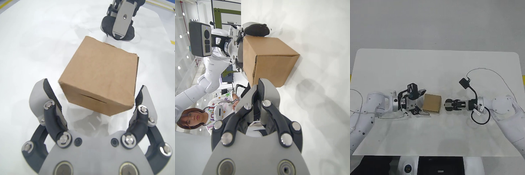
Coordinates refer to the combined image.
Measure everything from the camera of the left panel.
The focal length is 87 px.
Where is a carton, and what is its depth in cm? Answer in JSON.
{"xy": [100, 75], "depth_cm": 9.2}
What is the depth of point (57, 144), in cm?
5.4
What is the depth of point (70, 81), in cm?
8.4
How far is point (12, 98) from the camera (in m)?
0.137
